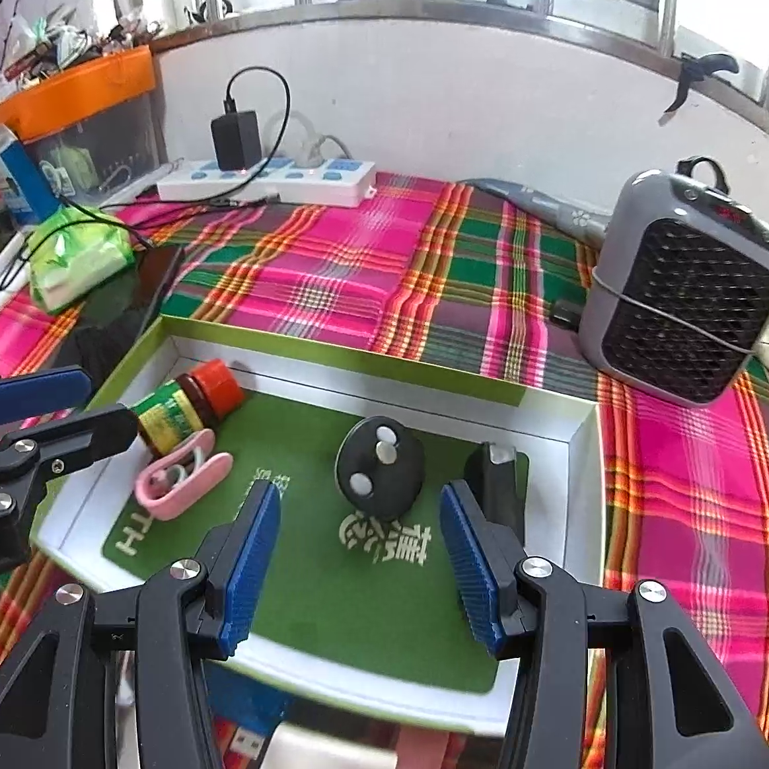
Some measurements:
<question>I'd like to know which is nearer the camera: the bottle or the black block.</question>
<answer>the black block</answer>
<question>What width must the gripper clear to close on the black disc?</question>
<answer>about 3.9 centimetres</answer>
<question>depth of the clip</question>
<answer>about 16.9 centimetres</answer>
